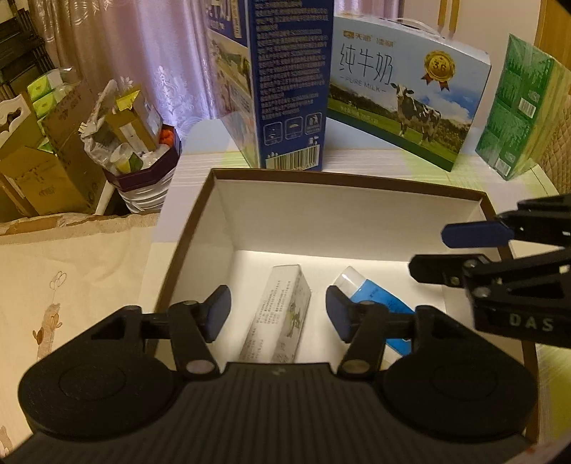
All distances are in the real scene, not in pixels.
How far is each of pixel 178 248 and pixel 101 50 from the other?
1.426 meters

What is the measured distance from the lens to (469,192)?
0.621ft

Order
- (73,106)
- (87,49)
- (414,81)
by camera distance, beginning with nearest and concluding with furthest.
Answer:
(414,81) → (73,106) → (87,49)

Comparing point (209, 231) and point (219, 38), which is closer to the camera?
point (209, 231)

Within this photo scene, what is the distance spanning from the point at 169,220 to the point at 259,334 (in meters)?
0.201

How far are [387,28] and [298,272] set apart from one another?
1.173ft

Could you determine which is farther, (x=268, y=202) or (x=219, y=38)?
(x=219, y=38)

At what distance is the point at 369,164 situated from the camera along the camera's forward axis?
0.385m

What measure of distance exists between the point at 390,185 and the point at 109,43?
4.735ft

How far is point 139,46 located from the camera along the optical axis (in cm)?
94.6

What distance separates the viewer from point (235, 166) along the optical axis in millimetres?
387

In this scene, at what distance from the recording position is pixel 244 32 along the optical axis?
0.204m

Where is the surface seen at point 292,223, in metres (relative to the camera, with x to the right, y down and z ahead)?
(0.013, -0.003, 0.248)

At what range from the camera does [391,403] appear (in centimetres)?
4.5

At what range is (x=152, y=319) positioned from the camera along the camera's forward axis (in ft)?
0.290

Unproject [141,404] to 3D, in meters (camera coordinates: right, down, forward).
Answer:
(-0.030, 0.039, 0.043)

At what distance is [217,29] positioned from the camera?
0.276m

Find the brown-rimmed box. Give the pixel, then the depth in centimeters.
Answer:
(357,214), 22.8 centimeters
